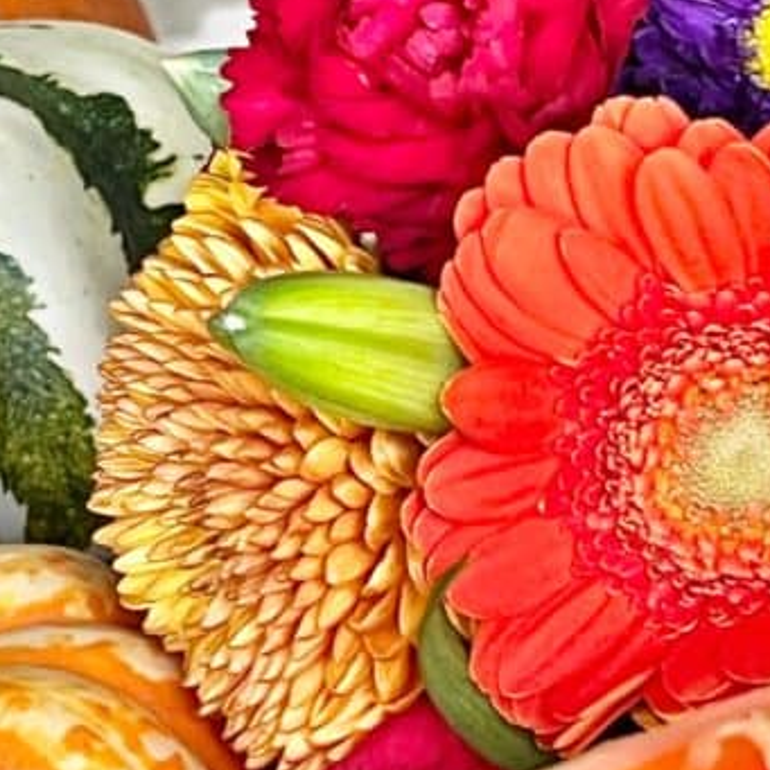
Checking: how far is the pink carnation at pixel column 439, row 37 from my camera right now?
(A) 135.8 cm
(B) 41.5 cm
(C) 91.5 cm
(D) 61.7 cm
D
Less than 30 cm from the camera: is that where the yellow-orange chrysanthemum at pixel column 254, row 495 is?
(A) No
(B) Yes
A
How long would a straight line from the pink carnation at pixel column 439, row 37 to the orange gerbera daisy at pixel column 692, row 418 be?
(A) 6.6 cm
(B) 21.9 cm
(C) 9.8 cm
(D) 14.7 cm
A
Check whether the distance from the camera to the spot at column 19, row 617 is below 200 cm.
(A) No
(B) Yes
B
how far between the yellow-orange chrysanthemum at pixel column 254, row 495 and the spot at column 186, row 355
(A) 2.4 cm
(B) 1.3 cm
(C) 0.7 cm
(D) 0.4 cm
A
